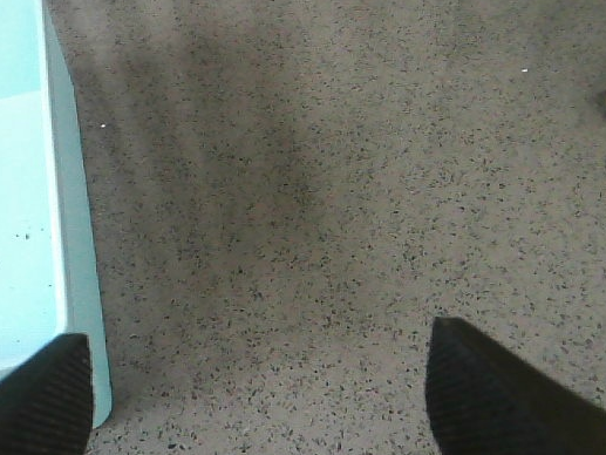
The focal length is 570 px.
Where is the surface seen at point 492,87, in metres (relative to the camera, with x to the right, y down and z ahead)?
(0.149, -0.110, 0.460)

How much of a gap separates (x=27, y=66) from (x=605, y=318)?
17.60 inches

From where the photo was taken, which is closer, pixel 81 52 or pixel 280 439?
pixel 280 439

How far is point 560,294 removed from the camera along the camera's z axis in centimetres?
34.8

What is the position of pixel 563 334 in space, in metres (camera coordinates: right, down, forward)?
(0.145, 0.060, 0.334)

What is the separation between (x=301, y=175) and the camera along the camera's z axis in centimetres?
41.0

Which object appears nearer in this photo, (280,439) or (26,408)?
(26,408)

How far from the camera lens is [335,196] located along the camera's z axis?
0.398m

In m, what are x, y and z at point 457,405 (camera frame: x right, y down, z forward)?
(0.025, 0.029, 0.097)

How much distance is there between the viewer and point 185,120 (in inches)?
17.68

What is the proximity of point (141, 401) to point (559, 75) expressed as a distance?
15.64 inches

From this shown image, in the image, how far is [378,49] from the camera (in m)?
0.494

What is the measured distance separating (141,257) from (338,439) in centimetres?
16.8

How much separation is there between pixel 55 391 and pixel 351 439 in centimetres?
23.4

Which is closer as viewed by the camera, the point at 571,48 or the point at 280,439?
the point at 280,439

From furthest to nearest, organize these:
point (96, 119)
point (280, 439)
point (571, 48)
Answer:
point (571, 48)
point (96, 119)
point (280, 439)

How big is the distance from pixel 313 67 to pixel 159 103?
0.132 metres

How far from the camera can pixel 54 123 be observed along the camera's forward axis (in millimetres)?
314

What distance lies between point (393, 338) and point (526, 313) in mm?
79

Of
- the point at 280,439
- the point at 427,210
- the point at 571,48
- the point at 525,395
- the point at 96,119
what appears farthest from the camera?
the point at 571,48

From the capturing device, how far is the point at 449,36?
0.501m

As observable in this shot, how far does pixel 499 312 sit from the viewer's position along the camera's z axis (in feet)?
1.122

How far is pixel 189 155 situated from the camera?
1.398 ft
